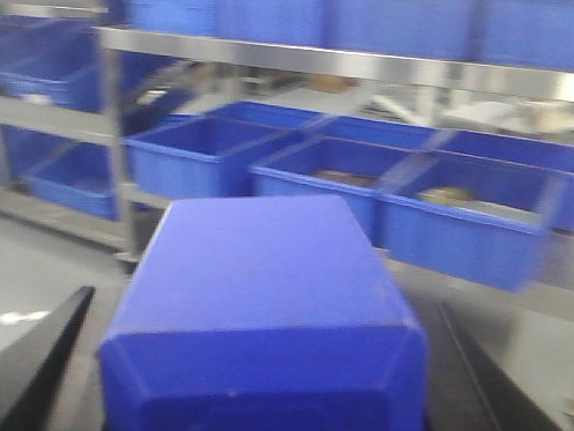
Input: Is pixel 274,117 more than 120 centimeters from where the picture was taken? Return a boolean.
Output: True
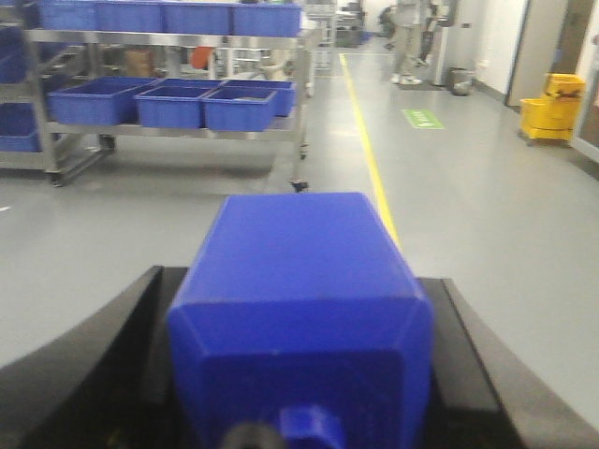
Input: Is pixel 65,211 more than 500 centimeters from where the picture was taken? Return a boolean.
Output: False
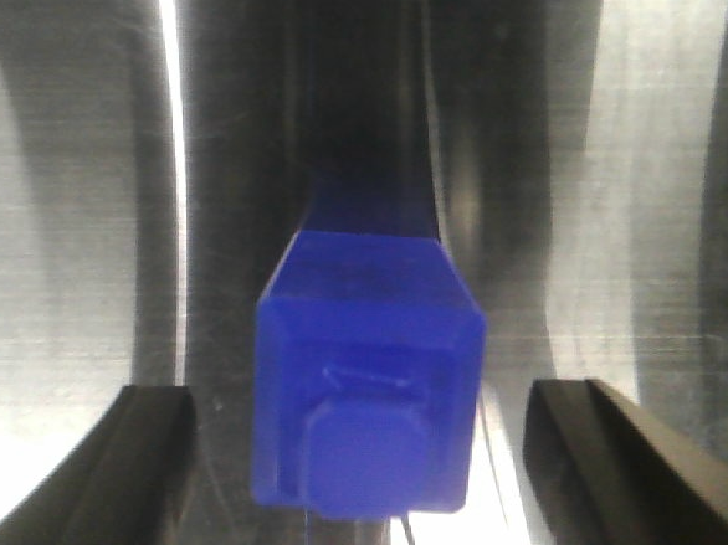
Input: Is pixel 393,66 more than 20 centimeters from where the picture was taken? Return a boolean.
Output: False
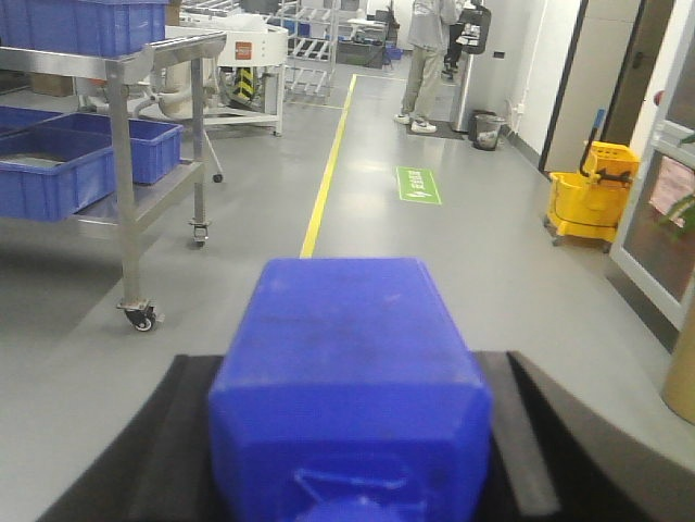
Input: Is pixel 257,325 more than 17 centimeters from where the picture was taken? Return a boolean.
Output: False
